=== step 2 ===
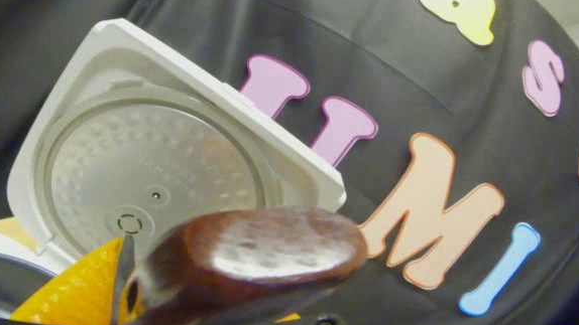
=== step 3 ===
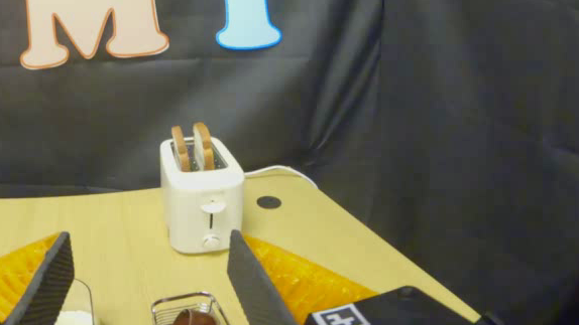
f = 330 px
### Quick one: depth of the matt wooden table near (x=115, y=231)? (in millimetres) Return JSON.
{"result_mm": 548}

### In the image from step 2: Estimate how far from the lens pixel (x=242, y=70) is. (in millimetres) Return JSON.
{"result_mm": 678}

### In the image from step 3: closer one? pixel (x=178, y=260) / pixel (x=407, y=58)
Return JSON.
{"result": "pixel (x=178, y=260)"}

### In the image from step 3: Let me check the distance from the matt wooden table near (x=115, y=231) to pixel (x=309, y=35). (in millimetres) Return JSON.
{"result_mm": 710}

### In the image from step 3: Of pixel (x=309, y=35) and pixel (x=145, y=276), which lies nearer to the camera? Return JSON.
{"result": "pixel (x=145, y=276)"}

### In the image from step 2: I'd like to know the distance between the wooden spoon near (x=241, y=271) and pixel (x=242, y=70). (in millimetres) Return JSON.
{"result_mm": 681}

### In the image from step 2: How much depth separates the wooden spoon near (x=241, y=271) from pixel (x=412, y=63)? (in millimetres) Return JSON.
{"result_mm": 643}

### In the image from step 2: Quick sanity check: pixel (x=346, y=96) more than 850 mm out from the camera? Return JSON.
{"result": false}

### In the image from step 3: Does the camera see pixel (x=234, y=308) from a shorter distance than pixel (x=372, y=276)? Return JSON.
{"result": true}

